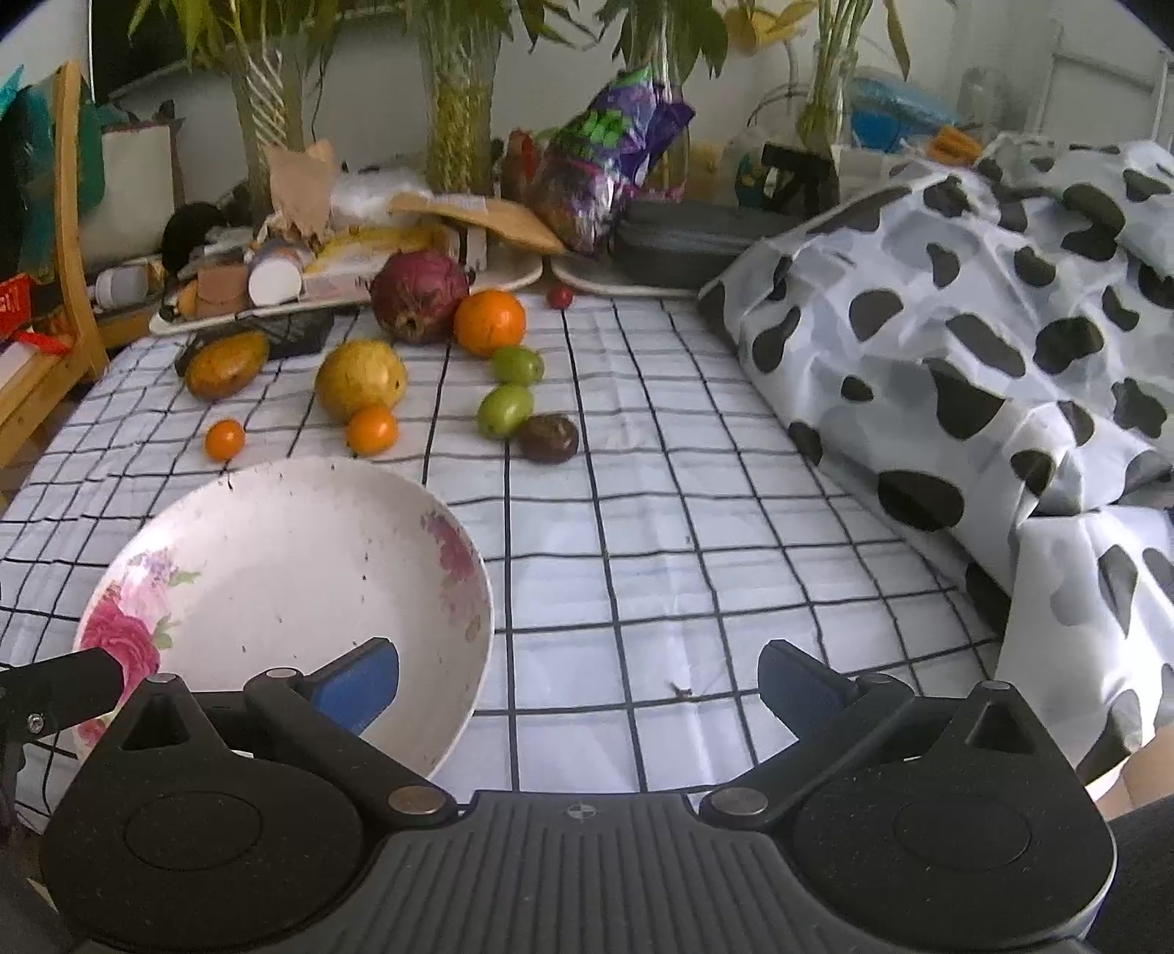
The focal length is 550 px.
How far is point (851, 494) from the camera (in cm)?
31.1
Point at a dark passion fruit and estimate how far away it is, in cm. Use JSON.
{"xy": [549, 438], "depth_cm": 30.8}
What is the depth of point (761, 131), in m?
0.552
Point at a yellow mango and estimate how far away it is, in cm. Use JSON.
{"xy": [359, 378], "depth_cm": 30.5}
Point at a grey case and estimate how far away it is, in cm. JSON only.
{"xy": [696, 239], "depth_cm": 43.0}
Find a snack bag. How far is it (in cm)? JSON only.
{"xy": [609, 168], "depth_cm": 46.0}
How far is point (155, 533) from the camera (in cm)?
22.0
